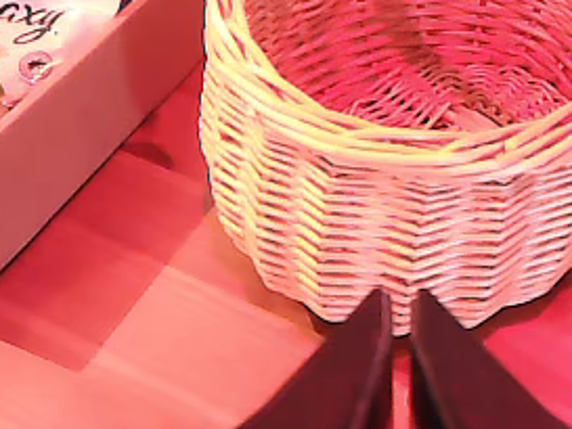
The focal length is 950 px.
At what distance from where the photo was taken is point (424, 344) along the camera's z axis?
0.11 meters

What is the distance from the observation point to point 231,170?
0.36 meters

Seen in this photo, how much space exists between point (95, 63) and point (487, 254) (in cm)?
20.3

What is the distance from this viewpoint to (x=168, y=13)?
0.47 meters

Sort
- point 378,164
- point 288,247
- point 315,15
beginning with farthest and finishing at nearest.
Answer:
point 315,15
point 288,247
point 378,164

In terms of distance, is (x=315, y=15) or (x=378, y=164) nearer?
(x=378, y=164)

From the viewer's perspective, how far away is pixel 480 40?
1.592 feet

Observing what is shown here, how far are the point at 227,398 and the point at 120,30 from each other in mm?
173

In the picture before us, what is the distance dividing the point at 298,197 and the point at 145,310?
113 mm

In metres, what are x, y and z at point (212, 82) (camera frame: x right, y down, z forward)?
(-0.027, -0.049, 0.356)

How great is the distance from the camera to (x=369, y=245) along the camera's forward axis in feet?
1.10

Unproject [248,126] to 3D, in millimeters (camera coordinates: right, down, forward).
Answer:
(-13, -31, 339)

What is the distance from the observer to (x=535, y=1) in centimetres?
46.1

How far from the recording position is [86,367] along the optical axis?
0.41m

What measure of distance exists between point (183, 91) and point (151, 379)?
0.543ft

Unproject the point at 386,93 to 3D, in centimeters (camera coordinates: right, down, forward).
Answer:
(5.0, -6.1, 47.1)

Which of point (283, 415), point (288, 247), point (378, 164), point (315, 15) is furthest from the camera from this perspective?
point (315, 15)

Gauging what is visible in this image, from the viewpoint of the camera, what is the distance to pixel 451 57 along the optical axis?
48.5cm

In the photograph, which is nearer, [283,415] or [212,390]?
[283,415]

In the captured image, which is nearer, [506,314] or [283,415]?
[283,415]

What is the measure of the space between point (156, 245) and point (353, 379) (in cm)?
34.2

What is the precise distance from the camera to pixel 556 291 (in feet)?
1.33

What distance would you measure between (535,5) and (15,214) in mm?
265
